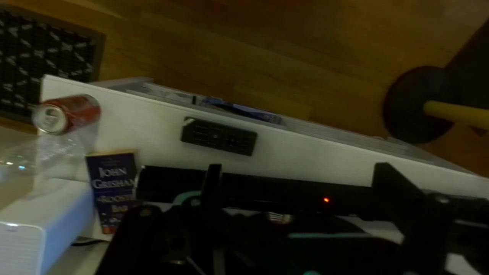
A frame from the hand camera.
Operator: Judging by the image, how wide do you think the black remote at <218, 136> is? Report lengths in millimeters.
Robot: 56 mm
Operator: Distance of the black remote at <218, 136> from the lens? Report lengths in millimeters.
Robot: That's 611 mm.
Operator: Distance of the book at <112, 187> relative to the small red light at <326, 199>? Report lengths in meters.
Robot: roughly 0.467 m
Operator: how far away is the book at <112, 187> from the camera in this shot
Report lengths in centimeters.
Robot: I'd say 62.2 cm.
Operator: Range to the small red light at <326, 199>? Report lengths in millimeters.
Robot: The depth is 590 mm.
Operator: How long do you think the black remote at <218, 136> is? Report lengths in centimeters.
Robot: Probably 16.1 cm.
